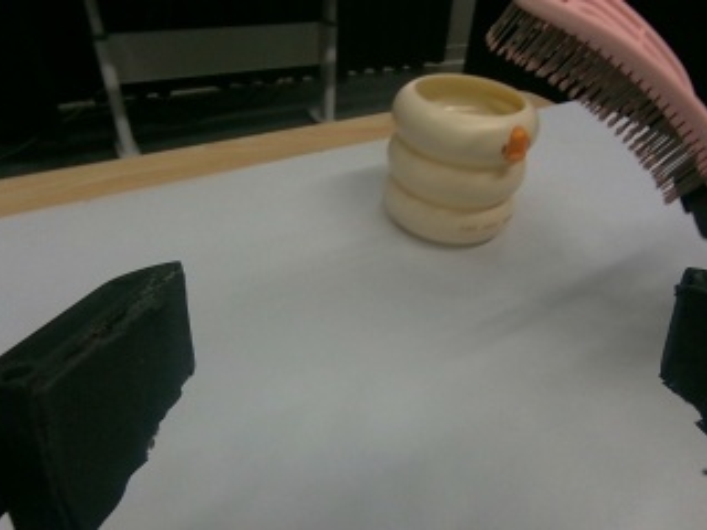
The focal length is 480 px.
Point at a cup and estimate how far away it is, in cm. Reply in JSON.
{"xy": [456, 157], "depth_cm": 31.1}
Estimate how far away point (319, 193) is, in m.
0.402
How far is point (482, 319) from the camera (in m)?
0.304
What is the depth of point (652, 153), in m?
0.211
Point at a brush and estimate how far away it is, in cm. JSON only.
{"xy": [621, 89], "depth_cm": 20.0}
